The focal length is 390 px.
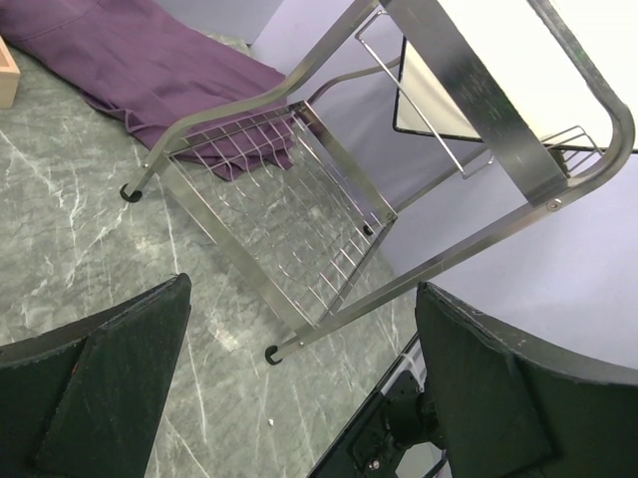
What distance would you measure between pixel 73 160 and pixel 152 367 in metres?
0.406

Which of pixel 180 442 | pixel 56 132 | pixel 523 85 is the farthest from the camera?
pixel 56 132

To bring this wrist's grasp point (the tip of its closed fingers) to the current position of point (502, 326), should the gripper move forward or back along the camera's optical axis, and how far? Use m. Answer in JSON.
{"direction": "back", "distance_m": 0.052}

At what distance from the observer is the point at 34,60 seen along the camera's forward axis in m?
0.458

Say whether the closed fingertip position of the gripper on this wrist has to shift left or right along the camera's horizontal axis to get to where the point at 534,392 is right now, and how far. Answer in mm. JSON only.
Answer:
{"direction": "right", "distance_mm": 43}

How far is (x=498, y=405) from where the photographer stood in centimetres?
7.9

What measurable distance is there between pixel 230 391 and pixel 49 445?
37.6 cm

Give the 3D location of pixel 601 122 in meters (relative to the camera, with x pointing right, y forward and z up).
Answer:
(0.236, 0.321, 0.099)

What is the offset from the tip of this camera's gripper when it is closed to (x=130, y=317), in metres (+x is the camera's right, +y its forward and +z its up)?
(-0.044, -0.046, -0.003)

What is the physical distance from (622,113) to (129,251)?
1.455ft

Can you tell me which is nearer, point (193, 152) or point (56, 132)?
point (56, 132)

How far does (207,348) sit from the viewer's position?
1.415 ft

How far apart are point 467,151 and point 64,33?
1.968 ft

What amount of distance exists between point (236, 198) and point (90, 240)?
8.76 inches

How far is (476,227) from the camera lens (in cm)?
70.0

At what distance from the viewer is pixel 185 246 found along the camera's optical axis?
1.564 ft

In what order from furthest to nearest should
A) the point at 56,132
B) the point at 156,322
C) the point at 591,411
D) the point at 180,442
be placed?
the point at 56,132 → the point at 180,442 → the point at 156,322 → the point at 591,411

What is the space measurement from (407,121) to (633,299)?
1.691 ft

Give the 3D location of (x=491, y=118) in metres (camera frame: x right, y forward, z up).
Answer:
(0.125, 0.277, 0.088)

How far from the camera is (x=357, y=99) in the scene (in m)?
0.759

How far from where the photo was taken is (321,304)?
23.30 inches

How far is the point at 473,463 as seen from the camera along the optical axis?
0.093 m

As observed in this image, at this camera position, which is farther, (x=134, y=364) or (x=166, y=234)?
(x=166, y=234)

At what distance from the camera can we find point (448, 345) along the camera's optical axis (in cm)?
11.0

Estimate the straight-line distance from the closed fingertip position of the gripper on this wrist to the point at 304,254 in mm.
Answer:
471

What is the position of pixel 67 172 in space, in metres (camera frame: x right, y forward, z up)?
(-0.272, 0.420, 0.075)

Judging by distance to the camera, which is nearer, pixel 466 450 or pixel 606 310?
pixel 466 450
